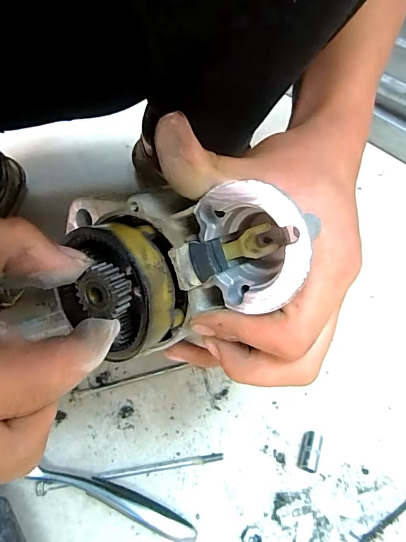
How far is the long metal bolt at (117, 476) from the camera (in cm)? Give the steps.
Edges: (35, 490), (224, 456)
Physical span ≈ 13.2 cm
Span in the image = sqrt((224 - 35)^2 + (490 - 456)^2) = 192 px
Focal length ≈ 390 px
Distance from the camera = focal length * physical span / span in the image = 390 * 13.2 / 192 = 26.8 cm
